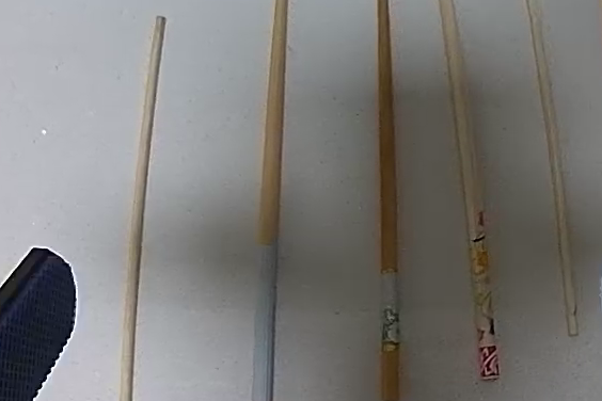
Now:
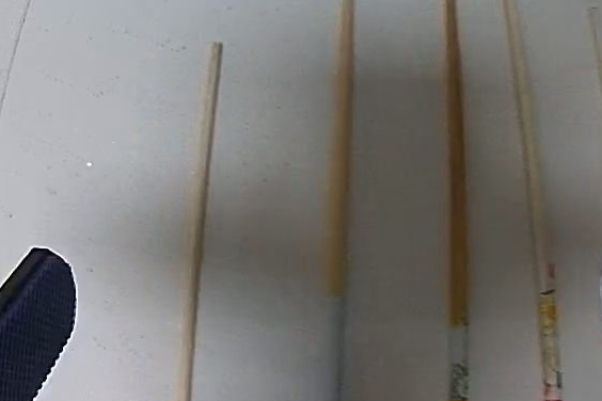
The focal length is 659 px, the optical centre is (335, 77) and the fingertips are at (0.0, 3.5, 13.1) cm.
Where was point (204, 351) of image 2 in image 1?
[147, 299]
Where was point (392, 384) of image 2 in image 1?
[325, 330]
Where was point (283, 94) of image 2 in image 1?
[223, 59]
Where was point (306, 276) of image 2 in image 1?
[242, 227]
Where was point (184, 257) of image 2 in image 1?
[128, 211]
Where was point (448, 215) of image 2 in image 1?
[379, 168]
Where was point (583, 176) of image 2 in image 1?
[515, 129]
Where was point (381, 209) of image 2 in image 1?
[314, 162]
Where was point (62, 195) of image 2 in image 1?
[19, 161]
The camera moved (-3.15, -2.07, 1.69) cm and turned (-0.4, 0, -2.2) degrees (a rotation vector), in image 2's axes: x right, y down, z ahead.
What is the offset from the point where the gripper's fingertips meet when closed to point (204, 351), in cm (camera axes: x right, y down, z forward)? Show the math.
In image 1: (147, 299)
Lens distortion: too large to triangulate
Estimated depth ≈ 25.1 cm
Right of the camera ≈ -5.4 cm
Down from the camera ≈ 11.3 cm
From the fingertips = (right, down, depth) - fingertips = (-5.4, 11.3, 25.1) - (0.0, 3.5, 13.1) = (-5.4, 7.8, 12.0) cm
Is that point where the fingertips would close? no
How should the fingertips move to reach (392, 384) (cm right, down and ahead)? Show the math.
In image 1: (325, 330)
Lens distortion: too large to triangulate
Estimated depth ≈ 24.8 cm
Right of the camera ≈ 2.3 cm
Down from the camera ≈ 12.6 cm
From the fingertips = (right, down, depth) - fingertips = (2.3, 12.6, 24.8) - (0.0, 3.5, 13.1) = (2.3, 9.1, 11.7) cm
Is that point where the fingertips would close? no
